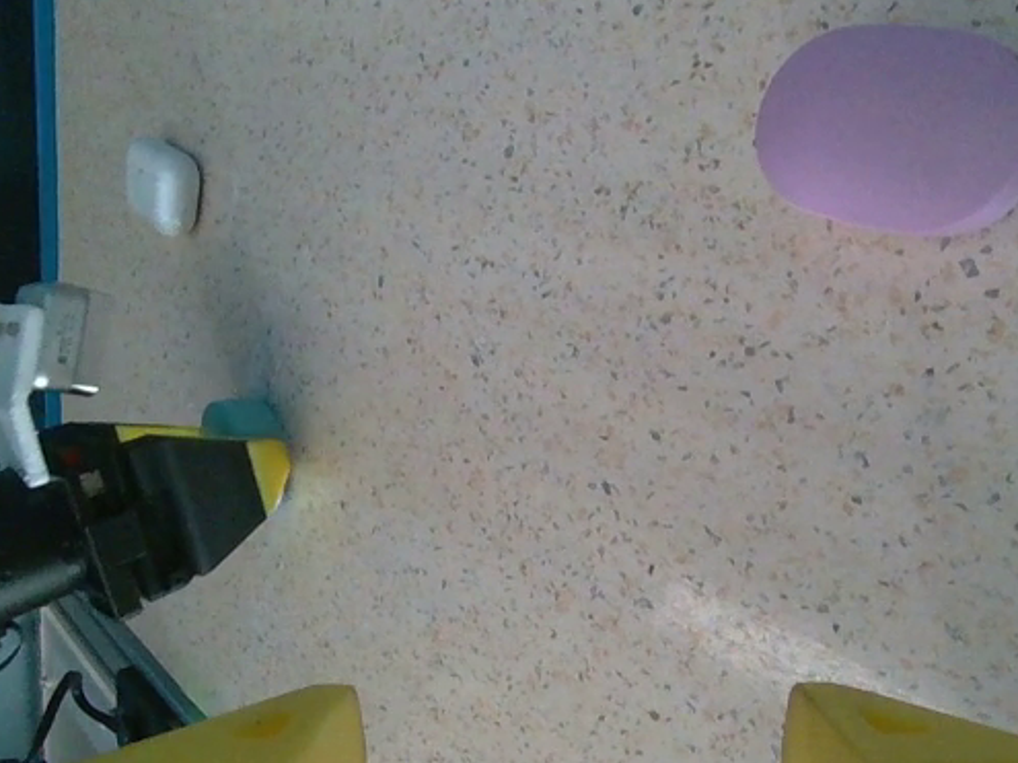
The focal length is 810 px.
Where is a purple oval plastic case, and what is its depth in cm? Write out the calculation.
Location: (901, 126)
Edge pixels: (892, 234), (913, 25)
Apparent size = √((913 - 892)² + (234 - 25)²) = 210 px
Actual size ≈ 4.1 cm
Depth = focal length · actual size / apparent size = 810 · 4.1 / 210 = 15.8 cm
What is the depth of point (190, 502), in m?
0.323
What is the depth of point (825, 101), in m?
0.174
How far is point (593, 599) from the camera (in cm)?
26.9
